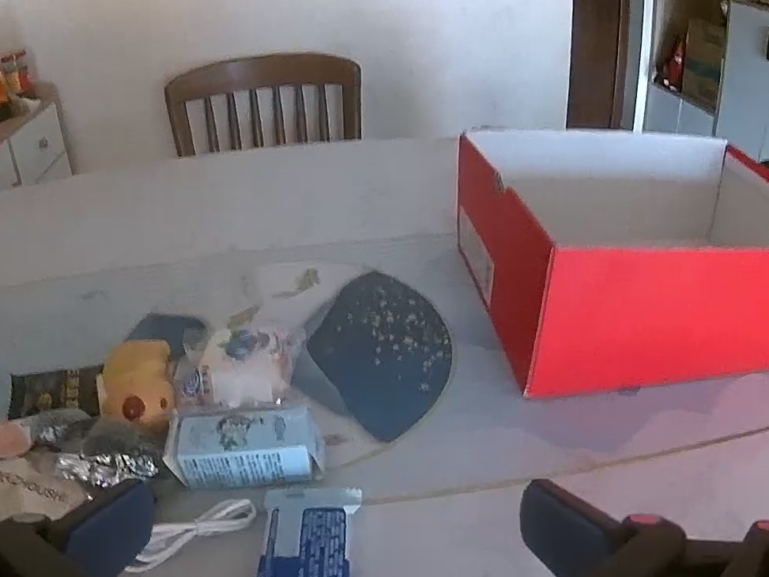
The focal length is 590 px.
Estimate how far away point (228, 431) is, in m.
0.311
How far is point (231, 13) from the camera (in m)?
1.186
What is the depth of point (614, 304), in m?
0.316
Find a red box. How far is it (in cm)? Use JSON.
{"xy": [627, 262], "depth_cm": 29.6}
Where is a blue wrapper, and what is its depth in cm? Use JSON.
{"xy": [302, 572], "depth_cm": 26.0}
